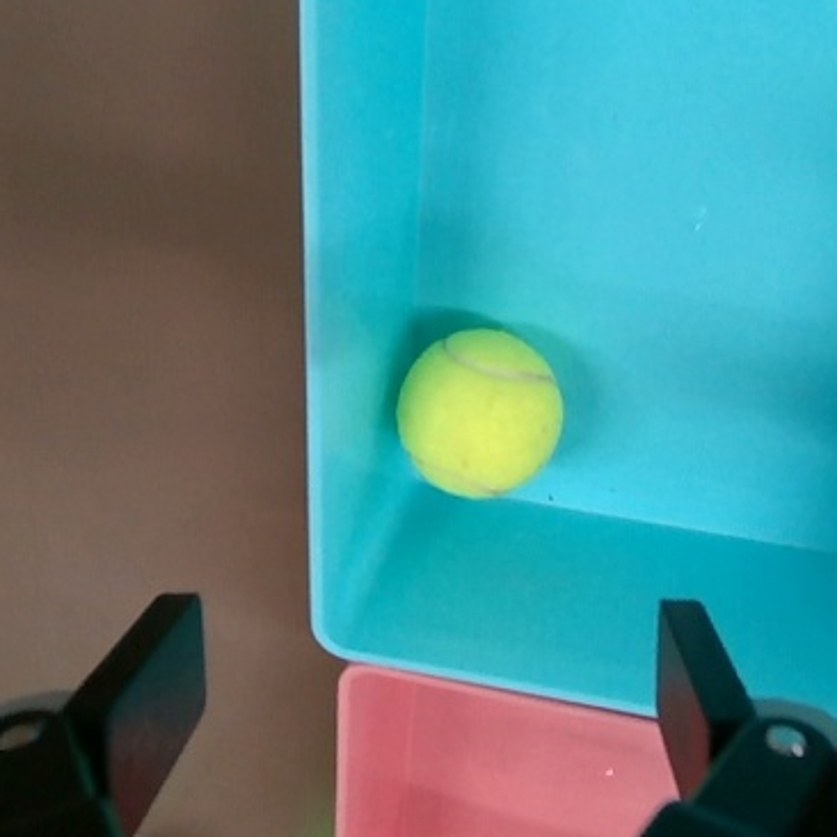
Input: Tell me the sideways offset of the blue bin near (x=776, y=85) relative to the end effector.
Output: Right by 110 millimeters
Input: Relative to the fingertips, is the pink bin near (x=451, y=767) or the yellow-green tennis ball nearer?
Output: The yellow-green tennis ball
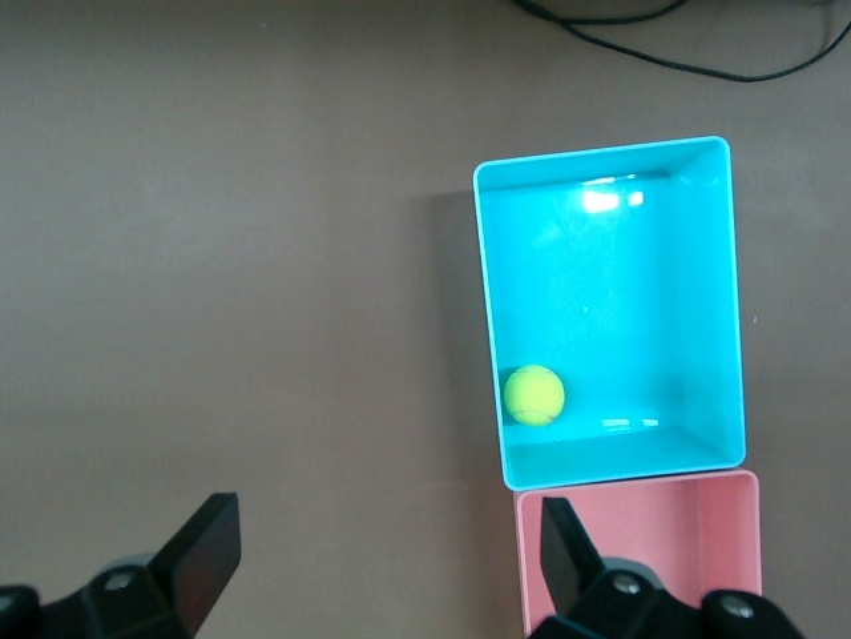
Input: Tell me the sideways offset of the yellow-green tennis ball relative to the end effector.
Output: Right by 125 millimeters
